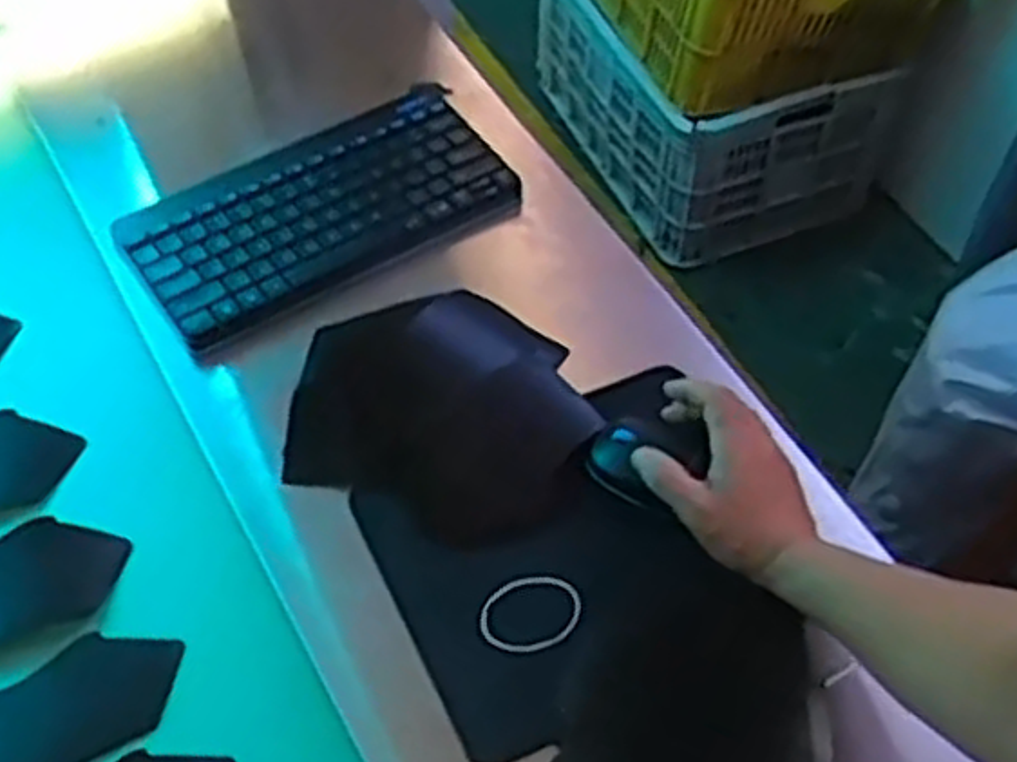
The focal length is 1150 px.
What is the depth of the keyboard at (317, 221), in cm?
85.9
